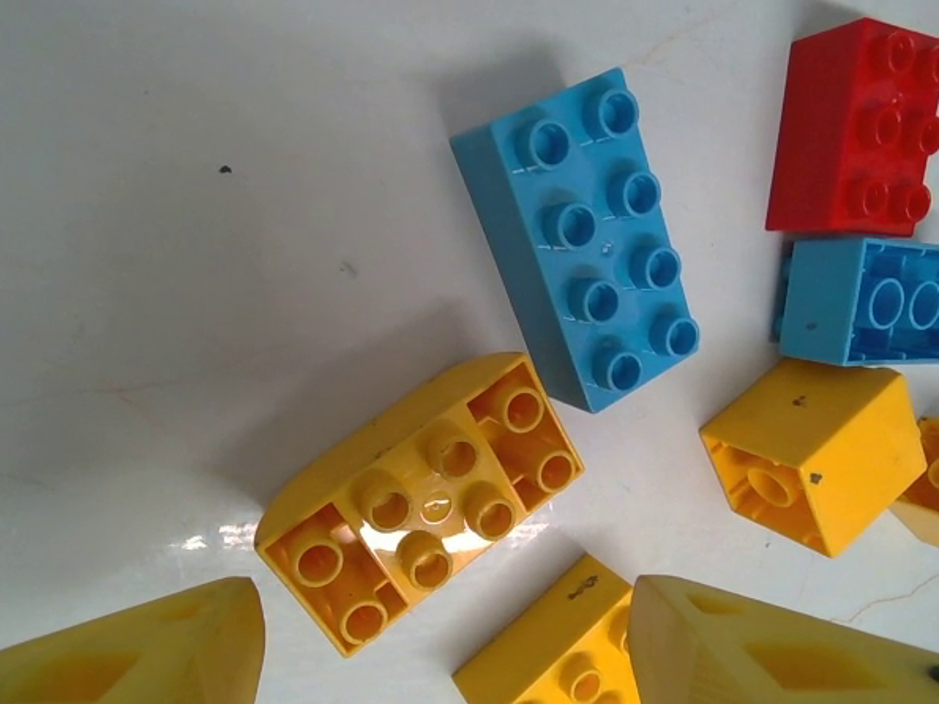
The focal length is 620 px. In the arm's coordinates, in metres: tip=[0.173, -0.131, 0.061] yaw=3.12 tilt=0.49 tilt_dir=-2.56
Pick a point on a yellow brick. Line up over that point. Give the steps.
Yellow brick: pixel (426, 505)
Going straight down, the gripper lands at: (386, 538)
Error right in the image ~ 0.008 m
Error up in the image ~ 0.004 m
Image right, in the arm's axes = (cos(yaw), sin(yaw)) = (cos(3.12), sin(3.12)) = (-1.000, 0.022)
Image up, in the arm's axes = (-sin(yaw), cos(yaw)) = (-0.022, -1.000)
Move = error right * image right + error up * image up = 0.008 * (-1.000, 0.022) + 0.004 * (-0.022, -1.000) = (-0.008, -0.004) m
Target = tip + move = (0.173, -0.131) + (-0.008, -0.004) = (0.165, -0.135) m
Distance to move = sqrt((-0.008)**2 + (-0.004)**2) = 0.009 m
Lined up before moving (within 0.02 m)? 0.009 < 0.02, so yes
